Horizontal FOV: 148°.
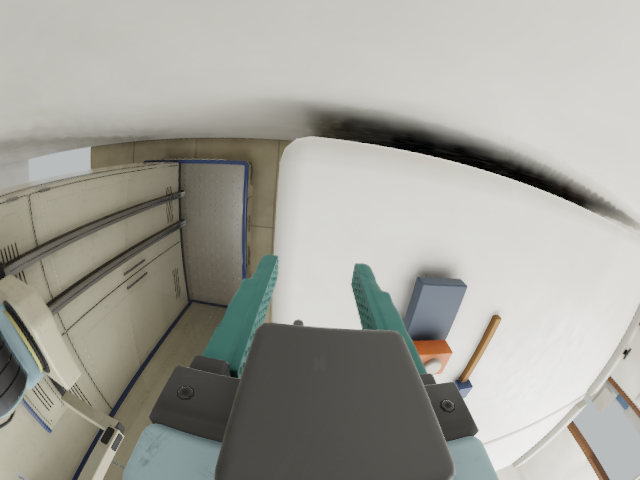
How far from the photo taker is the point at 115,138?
0.758 m

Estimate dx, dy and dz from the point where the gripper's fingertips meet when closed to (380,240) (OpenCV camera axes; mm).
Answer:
(75, -20, 124)

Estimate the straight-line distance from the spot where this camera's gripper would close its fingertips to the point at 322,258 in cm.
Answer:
13.1

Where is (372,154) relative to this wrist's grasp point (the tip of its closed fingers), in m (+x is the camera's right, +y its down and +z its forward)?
(0.063, -0.118, 0.099)

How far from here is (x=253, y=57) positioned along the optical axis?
0.146m

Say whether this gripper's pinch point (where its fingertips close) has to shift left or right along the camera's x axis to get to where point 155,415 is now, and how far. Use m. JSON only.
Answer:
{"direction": "left", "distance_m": 0.035}

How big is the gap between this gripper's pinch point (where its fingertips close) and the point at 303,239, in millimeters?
126

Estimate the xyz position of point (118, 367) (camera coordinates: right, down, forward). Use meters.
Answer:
(-0.704, 0.445, 0.582)

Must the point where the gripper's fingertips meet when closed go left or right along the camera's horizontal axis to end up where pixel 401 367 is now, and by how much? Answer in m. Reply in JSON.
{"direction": "right", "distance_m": 0.017}

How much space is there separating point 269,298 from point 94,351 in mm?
809

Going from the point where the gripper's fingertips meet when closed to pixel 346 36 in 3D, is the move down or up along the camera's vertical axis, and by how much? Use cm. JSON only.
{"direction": "up", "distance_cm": 13.7}

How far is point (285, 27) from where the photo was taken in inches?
3.99

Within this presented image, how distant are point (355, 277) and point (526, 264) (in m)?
0.351

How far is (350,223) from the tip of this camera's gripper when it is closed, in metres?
0.129

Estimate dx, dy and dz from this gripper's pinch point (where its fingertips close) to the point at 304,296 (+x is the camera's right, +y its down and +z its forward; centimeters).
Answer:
(-1.7, 5.2, 14.8)

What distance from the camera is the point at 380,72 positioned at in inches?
6.20

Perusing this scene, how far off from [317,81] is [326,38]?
3.74 inches

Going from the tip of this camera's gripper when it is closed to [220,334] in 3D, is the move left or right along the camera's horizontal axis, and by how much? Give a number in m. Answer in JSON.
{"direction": "left", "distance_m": 0.034}

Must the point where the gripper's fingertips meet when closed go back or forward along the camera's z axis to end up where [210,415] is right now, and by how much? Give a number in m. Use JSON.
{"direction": "back", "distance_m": 0.125}

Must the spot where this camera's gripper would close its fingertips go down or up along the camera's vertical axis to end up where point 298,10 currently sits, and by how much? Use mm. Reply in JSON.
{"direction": "up", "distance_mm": 131}
